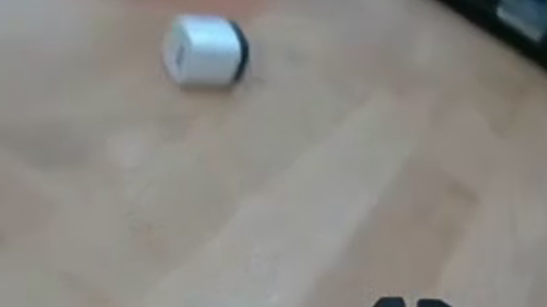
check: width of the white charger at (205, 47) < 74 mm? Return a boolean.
True
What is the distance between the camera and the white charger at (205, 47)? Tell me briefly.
The distance between the lens and the white charger at (205, 47) is 32.4 cm.
